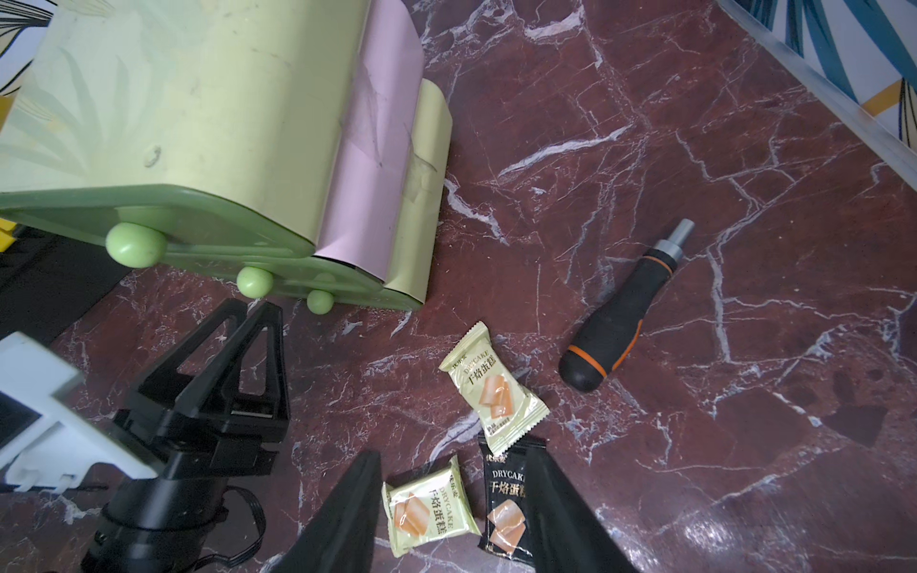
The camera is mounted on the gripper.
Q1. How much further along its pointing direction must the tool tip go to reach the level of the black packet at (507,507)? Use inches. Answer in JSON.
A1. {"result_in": 3.3}

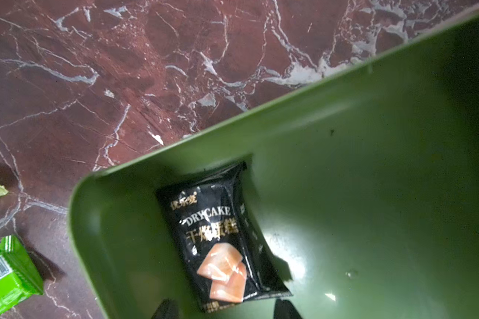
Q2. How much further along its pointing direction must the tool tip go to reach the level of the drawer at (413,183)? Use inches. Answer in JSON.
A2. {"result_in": 1.9}

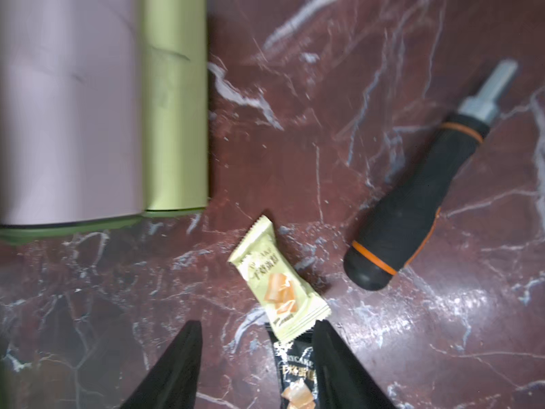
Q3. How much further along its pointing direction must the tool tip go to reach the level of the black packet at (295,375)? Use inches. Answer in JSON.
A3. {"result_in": 1.9}

